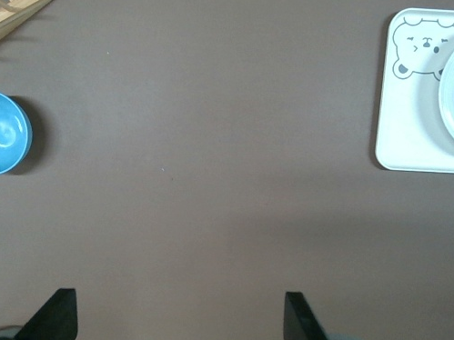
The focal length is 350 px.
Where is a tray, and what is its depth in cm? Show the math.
Pixel: (419, 151)
Endpoints: (433, 171), (441, 10)
Apparent size = sqrt((441 - 433)^2 + (171 - 10)^2) = 161 px
Real size ≈ 26.7 cm
Depth = focal length * real size / apparent size = 350 * 26.7 / 161 = 58.0 cm
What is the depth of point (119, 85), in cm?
59.7
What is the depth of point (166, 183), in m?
0.615
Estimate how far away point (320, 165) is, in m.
0.612
